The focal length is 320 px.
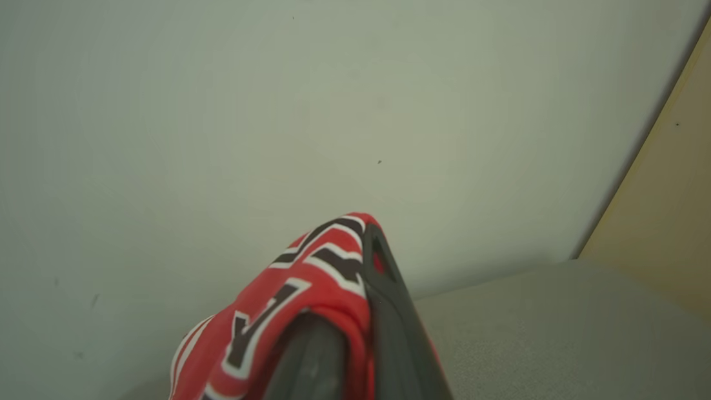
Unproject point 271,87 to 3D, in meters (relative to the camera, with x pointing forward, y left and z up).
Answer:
(0.355, 0.090, 0.122)

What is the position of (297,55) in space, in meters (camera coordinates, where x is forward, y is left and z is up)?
(0.352, 0.061, 0.155)

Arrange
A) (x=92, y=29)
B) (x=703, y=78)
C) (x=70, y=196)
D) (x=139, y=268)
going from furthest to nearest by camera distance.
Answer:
(x=703, y=78), (x=139, y=268), (x=70, y=196), (x=92, y=29)

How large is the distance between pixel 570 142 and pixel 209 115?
621 millimetres

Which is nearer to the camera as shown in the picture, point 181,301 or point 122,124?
point 122,124

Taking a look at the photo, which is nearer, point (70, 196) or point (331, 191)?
point (70, 196)

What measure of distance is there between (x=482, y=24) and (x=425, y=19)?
8.7 cm

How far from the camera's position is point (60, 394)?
0.407 meters

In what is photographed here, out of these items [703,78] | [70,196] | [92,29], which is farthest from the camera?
[703,78]

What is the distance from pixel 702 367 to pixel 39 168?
92.5 centimetres

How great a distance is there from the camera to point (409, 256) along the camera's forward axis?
557 mm

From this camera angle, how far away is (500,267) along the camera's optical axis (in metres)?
0.693

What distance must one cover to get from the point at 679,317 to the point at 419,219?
0.582 meters

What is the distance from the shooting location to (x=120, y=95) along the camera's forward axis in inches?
12.12

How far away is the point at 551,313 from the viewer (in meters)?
0.494

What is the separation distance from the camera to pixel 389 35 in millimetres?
377

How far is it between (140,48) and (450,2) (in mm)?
336

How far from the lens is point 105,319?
1.283 feet

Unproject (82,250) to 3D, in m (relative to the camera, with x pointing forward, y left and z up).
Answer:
(0.349, 0.303, -0.055)

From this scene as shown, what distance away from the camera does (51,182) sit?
0.313 m

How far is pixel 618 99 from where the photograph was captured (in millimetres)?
581

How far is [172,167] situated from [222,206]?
0.229ft
